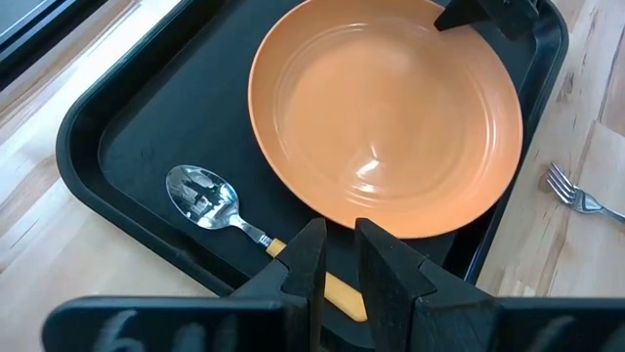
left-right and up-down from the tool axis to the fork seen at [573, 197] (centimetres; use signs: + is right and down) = 24.9, 6.9
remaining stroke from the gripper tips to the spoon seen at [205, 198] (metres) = 0.136
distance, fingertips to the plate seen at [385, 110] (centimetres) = 22.3
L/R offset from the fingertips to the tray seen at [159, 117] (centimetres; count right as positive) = -15.1
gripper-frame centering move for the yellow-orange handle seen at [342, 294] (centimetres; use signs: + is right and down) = 1.1, 11.7
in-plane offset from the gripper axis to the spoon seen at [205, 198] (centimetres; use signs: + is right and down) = -9.8, 4.6
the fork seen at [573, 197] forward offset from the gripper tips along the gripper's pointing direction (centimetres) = 19.3
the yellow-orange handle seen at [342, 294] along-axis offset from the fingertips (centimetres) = 10.8
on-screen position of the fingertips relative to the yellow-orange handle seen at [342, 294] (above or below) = above
